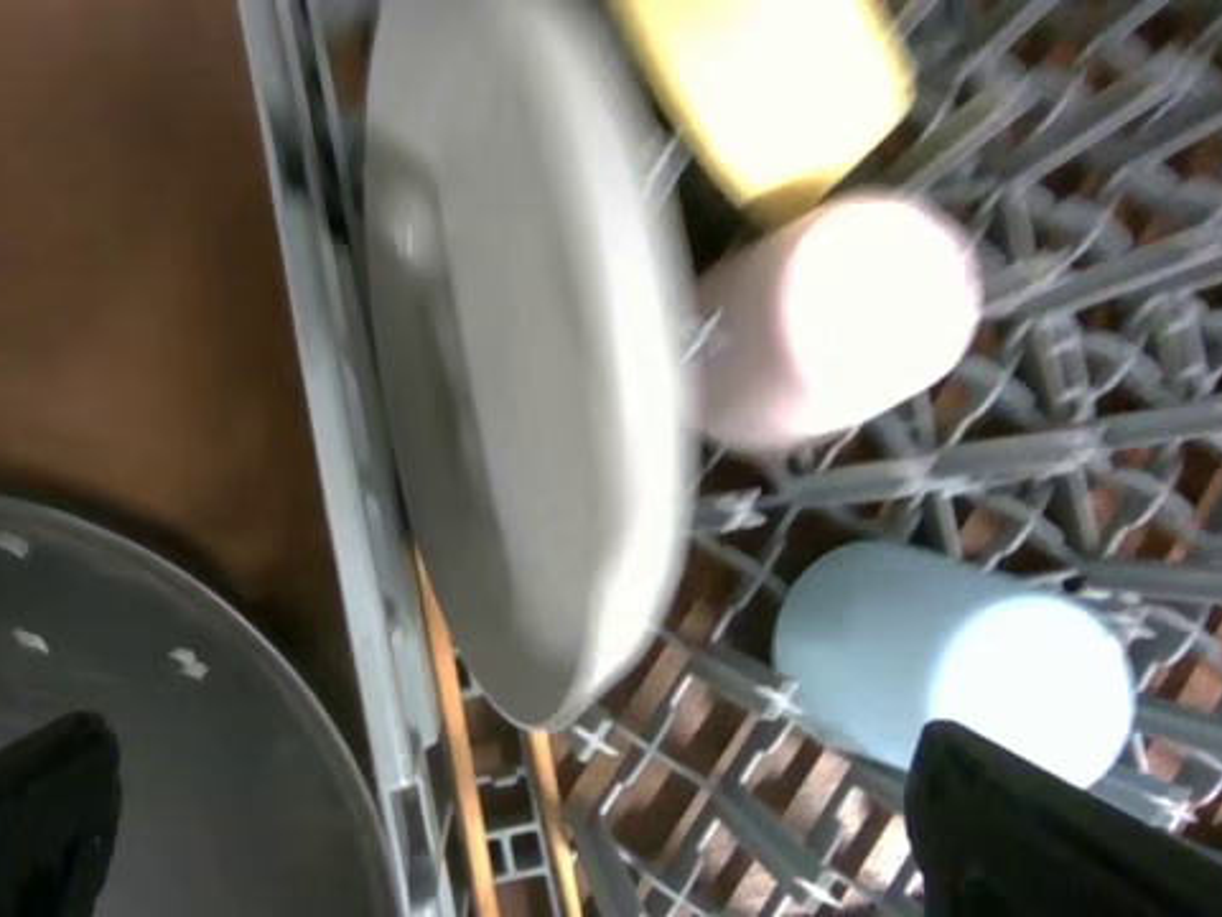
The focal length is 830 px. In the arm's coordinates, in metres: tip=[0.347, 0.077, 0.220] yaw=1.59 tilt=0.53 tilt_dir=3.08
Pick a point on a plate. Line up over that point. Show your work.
Plate: pixel (518, 383)
Where the gripper would land: (490, 643)
Error right in the picture ≈ 0.005 m
Error up in the picture ≈ 0.058 m
Picture right, in the arm's axes = (cos(yaw), sin(yaw)) = (cos(1.59), sin(1.59)) = (-0.019, 1.000)
Picture up, in the arm's axes = (-sin(yaw), cos(yaw)) = (-1.000, -0.019)
Move = error right × picture right + error up × picture up = 0.005 × (-0.019, 1.000) + 0.058 × (-1.000, -0.019) = (-0.058, 0.004) m
Target = tip + move = (0.347, 0.077) + (-0.058, 0.004) = (0.289, 0.081) m
Distance to move = √((-0.058)² + 0.004²) = 0.058 m
Already lined up (within 0.02 m)? 0.058 ≥ 0.02, so no
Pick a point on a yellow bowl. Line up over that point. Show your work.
Yellow bowl: pixel (759, 80)
Where the gripper would land: (490, 643)
Error right in the picture ≈ 0.073 m
Error up in the picture ≈ 0.150 m
Picture right, in the arm's axes = (cos(yaw), sin(yaw)) = (cos(1.59), sin(1.59)) = (-0.019, 1.000)
Picture up, in the arm's axes = (-sin(yaw), cos(yaw)) = (-1.000, -0.019)
Move = error right × picture right + error up × picture up = 0.073 × (-0.019, 1.000) + 0.150 × (-1.000, -0.019) = (-0.151, 0.070) m
Target = tip + move = (0.347, 0.077) + (-0.151, 0.070) = (0.196, 0.147) m
Distance to move = √((-0.151)² + 0.070²) = 0.166 m
Already lined up (within 0.02 m)? 0.166 ≥ 0.02, so no
